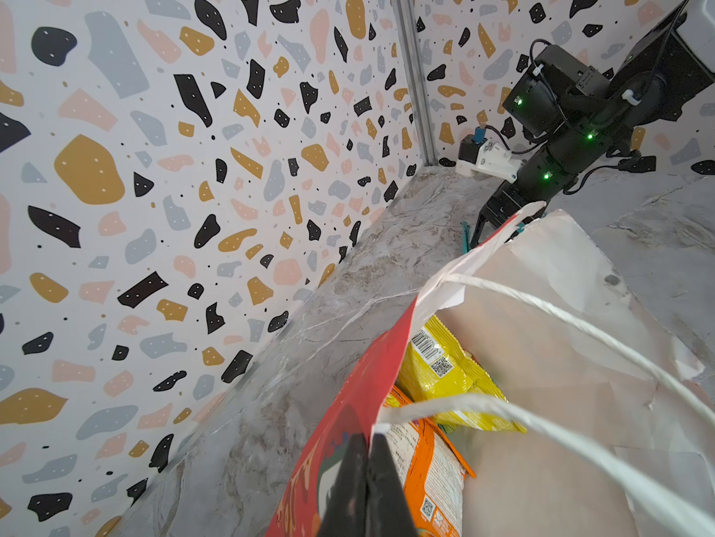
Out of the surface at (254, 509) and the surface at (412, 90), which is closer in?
The nearer one is the surface at (254, 509).
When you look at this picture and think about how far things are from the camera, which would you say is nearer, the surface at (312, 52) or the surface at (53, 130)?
Should be the surface at (53, 130).
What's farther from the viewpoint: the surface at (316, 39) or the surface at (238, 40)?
The surface at (316, 39) is further.
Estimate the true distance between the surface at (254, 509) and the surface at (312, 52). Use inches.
~24.6 inches
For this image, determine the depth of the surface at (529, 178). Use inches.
Maybe 14.8 inches.
